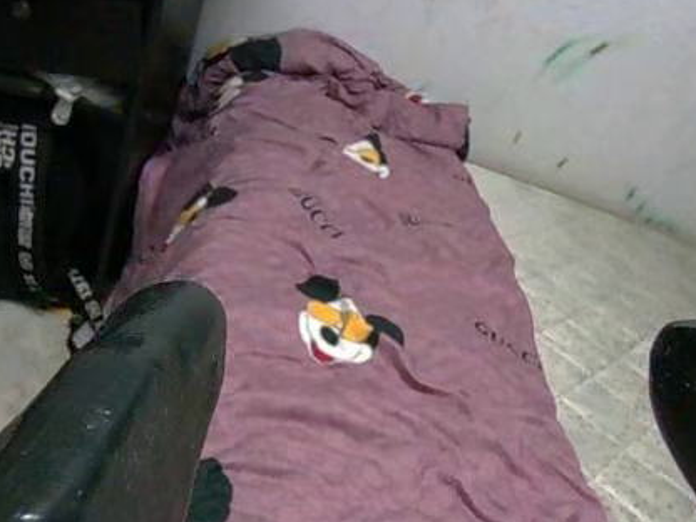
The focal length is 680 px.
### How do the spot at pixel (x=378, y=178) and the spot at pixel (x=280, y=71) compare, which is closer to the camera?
The spot at pixel (x=378, y=178).

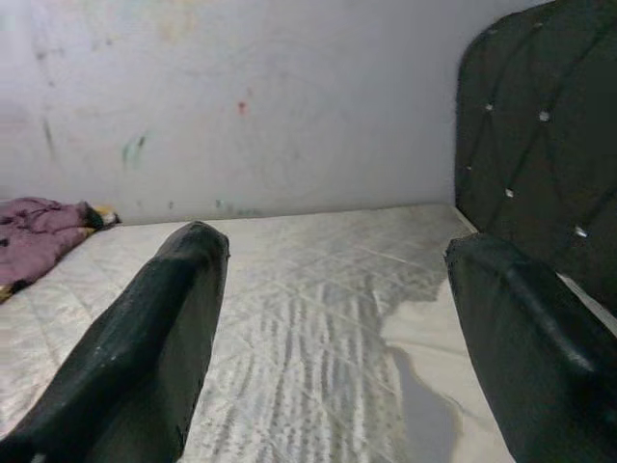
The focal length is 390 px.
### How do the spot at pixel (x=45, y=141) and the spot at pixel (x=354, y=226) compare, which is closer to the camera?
The spot at pixel (x=354, y=226).

